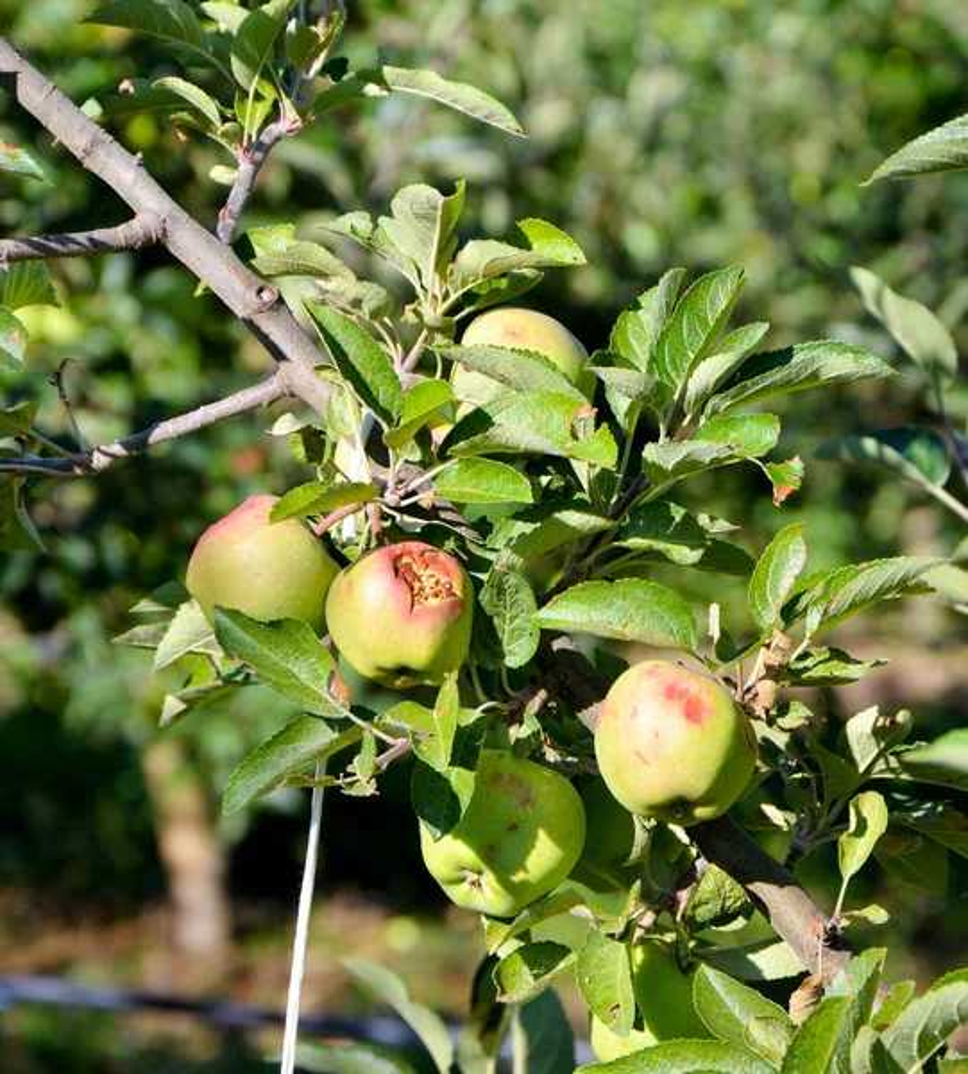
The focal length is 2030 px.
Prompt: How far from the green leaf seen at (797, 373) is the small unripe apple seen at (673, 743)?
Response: 16.3 centimetres

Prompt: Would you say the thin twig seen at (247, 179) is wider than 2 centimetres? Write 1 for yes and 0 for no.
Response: 0

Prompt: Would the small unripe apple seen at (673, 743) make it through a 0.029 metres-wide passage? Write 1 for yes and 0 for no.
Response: 0

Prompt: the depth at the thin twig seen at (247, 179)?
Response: 93.5 centimetres

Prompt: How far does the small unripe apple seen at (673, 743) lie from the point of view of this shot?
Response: 80.9 centimetres

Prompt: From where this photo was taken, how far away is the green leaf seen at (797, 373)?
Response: 84.2 centimetres

